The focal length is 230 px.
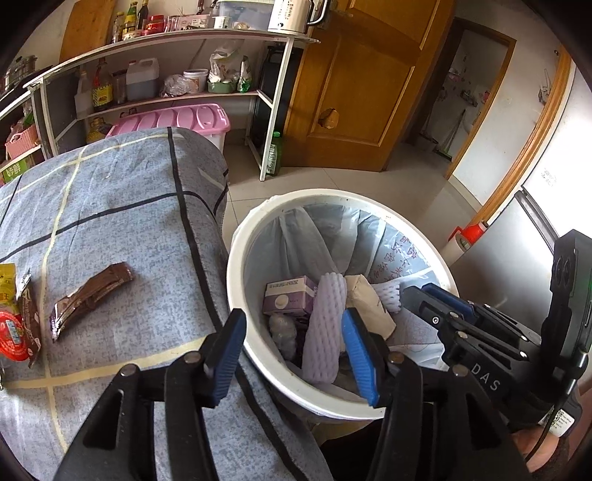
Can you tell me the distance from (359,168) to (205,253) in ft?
4.701

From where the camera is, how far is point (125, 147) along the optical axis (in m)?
0.241

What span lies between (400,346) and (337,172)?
1.264 metres

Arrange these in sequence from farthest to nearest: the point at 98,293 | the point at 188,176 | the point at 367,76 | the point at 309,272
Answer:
the point at 367,76
the point at 309,272
the point at 188,176
the point at 98,293

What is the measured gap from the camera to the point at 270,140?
36.34 inches

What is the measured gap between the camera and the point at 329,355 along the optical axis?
18.8 centimetres

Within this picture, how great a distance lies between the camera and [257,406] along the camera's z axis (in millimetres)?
117

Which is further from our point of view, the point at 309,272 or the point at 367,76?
the point at 367,76

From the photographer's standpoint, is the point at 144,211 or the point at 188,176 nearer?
the point at 144,211

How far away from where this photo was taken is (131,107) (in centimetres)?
73.3

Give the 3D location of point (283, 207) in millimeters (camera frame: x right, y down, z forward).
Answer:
(-9, -49, 233)

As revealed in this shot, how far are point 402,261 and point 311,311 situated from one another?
14.8cm

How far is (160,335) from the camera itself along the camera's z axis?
12.7cm

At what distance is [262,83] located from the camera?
92.2 cm

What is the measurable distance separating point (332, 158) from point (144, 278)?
1.315m

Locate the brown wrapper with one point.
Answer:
[93, 296]

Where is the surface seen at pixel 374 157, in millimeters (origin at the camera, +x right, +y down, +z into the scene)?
(544, -642, 1349)

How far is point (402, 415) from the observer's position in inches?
1.85
